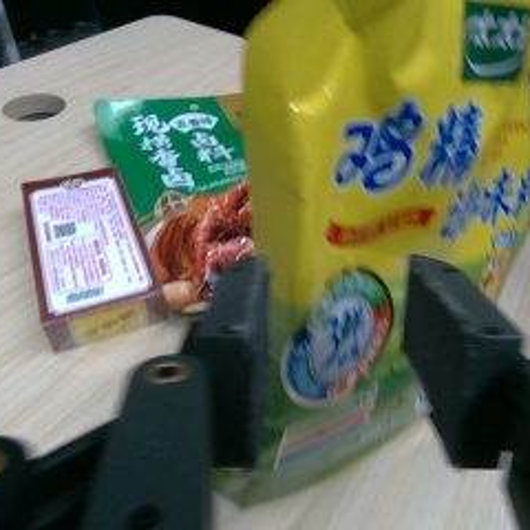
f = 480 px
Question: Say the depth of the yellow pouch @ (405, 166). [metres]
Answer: 0.125 m or so.

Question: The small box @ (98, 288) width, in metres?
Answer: Around 0.056 m, I'd say.

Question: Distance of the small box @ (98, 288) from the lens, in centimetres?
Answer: Depth: 23.9 cm.

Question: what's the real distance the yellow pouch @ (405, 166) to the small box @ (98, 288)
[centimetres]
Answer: Around 17.5 cm, point to point.

